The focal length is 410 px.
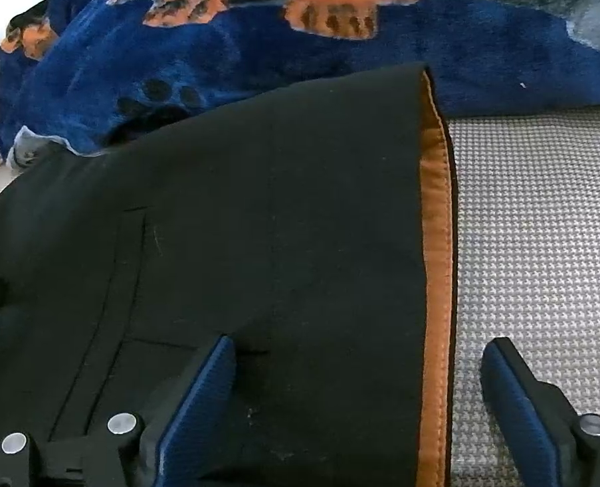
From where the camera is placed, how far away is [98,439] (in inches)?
2.74

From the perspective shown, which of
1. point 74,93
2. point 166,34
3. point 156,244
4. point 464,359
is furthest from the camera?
point 74,93

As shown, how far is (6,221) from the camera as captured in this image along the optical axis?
0.730 ft

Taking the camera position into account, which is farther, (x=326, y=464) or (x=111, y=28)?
(x=111, y=28)

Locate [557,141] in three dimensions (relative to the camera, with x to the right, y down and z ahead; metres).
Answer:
(0.123, -0.050, 0.166)

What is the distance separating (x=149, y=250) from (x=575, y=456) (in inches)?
5.90

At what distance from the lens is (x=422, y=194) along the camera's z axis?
112mm

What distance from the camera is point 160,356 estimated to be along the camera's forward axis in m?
0.128

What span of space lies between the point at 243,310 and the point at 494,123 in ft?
0.513

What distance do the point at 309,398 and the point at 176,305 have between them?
0.060m

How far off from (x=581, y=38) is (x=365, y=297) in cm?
15.3

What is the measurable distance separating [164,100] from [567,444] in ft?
0.883

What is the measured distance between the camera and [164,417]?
0.078 meters

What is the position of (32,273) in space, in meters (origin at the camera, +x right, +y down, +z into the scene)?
(-0.143, 0.016, 0.183)

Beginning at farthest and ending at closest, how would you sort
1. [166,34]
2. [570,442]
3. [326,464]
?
[166,34] > [326,464] > [570,442]

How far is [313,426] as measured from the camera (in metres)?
0.095

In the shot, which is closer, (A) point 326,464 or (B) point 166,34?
(A) point 326,464

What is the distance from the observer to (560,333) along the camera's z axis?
0.112m

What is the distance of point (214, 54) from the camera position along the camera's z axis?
0.214 meters

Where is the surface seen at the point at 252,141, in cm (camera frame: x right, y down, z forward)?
(-1.8, -3.6, 14.3)

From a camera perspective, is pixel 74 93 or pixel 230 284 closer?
pixel 230 284

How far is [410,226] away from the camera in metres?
0.107

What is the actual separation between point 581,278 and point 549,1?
0.119 meters
